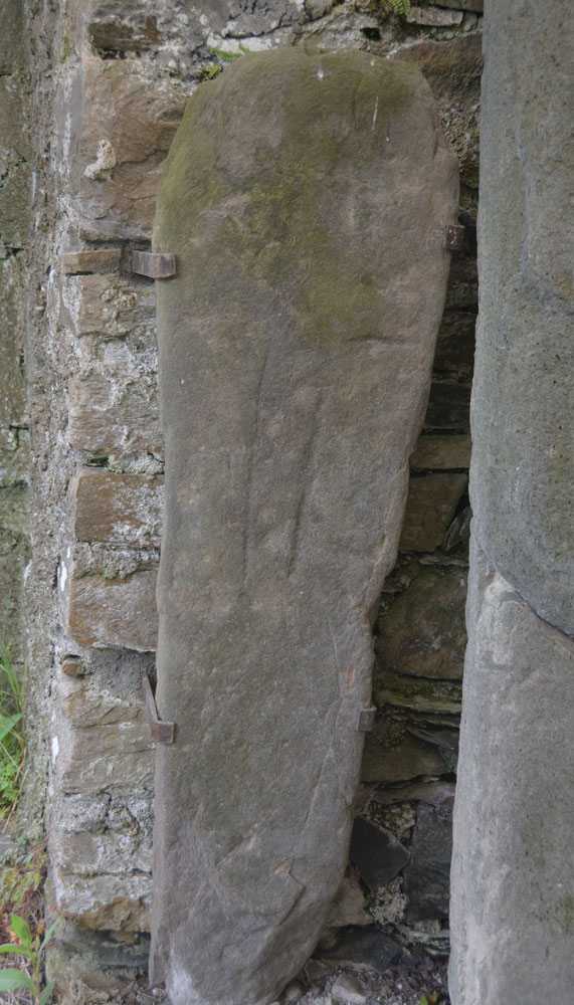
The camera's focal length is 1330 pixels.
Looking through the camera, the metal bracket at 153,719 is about 2.27 m away.
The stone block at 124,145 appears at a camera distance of 2.25 m.
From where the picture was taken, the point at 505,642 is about 2.06 m away.
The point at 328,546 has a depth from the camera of 2.23 m.
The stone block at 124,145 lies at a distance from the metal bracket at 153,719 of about 0.97 m.
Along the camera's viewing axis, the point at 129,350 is 2.34 m out.
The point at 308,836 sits 2.32 m from the camera.
